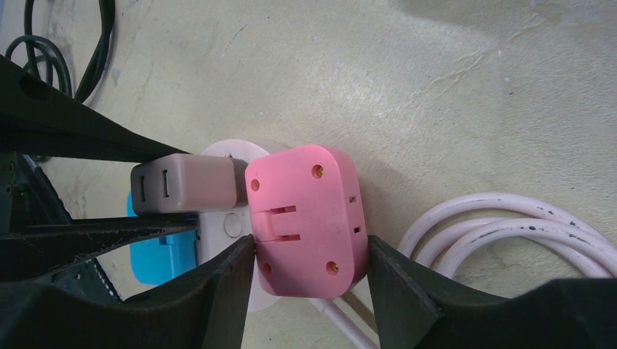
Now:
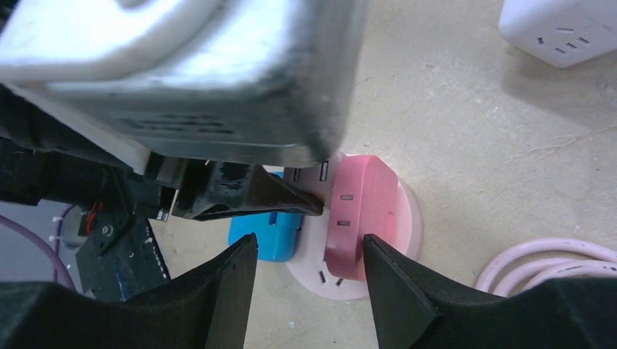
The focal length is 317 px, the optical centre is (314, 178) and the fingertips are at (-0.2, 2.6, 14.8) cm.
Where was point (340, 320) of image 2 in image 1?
[271, 317]
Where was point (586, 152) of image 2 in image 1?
[495, 72]
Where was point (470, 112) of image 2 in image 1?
[358, 45]
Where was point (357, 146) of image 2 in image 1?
[247, 117]
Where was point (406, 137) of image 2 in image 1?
[294, 94]
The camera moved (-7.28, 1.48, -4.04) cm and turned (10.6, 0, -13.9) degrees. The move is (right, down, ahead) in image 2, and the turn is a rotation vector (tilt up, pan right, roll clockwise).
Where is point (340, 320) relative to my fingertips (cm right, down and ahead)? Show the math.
In image 1: (271, 317)
Lens distortion: small
Without the rotation = (271, 317) rotated by (-10.6, 0, 13.9) degrees = (224, 377)
Shift in x = 224 - 340 = -116 px
Pixels from centre = 224 - 314 = -90 px
Depth = (focal length * move right - pixels from centre * move ahead) / shift = (317 * (-7.28) - (-90) * (-4.04)) / (-116) = (-2307.76 - 363.6) / (-116) = -2671.36 / (-116) = 23.0 cm
Right of the camera = (x - centre x) * depth / focal length = (340 - 314) * 23.0 / 317 = 1.9 cm
Down from the camera = (y - centre y) * depth / focal length = (320 - 178) * 23.0 / 317 = 10.3 cm
Offset = (right, down, depth) - fingertips = (1.9, 10.3, 23.0) - (-0.2, 2.6, 14.8) = (2.1, 7.7, 8.2) cm
Between the fingers? no
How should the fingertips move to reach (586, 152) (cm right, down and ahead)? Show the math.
In image 1: (495, 72)
Lens distortion: small
Without the rotation = (495, 72) rotated by (-10.6, 0, 13.9) degrees = (502, 178)
Shift in x = 502 - 586 = -84 px
Pixels from centre = 502 - 314 = 188 px
Depth = (focal length * move right - pixels from centre * move ahead) / shift = (317 * (-7.28) - 188 * (-4.04)) / (-84) = (-2307.76 - (-759.52)) / (-84) = -1548.24 / (-84) = 18.4 cm
Right of the camera ≈ 16.0 cm
Down from the camera ≈ -1.6 cm
Offset = (right, down, depth) - fingertips = (16.0, -1.6, 18.4) - (-0.2, 2.6, 14.8) = (16.2, -4.2, 3.6) cm
Between the fingers? no
